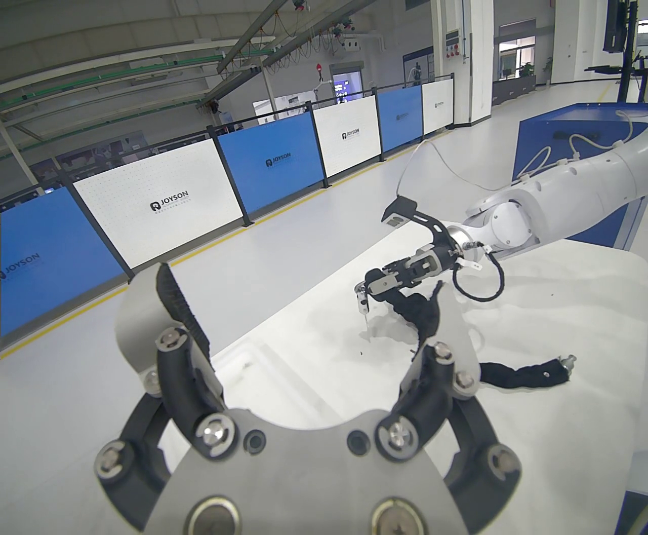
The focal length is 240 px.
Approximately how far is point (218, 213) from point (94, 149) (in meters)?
4.11

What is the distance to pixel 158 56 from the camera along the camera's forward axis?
452.0 cm

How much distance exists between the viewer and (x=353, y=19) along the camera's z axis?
5.61 meters

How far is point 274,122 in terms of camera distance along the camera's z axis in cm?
300.2

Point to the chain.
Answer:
(421, 308)

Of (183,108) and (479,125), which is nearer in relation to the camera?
(479,125)

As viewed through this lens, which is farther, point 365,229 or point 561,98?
point 561,98

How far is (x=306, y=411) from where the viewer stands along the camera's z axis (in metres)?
0.38

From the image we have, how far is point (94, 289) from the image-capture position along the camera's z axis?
2357 mm

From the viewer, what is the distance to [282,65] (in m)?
5.45

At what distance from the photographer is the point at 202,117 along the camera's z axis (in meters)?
5.69

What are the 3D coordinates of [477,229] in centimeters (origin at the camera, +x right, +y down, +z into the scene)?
(27.3, -6.8, 38.5)

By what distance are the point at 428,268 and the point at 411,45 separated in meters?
8.02

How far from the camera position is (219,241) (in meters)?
2.96

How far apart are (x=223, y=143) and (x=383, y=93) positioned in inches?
115.14

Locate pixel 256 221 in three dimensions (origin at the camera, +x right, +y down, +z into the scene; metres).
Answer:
(-0.698, -0.666, 3.210)

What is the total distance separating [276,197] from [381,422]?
3441 millimetres

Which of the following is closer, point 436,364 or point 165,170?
point 436,364
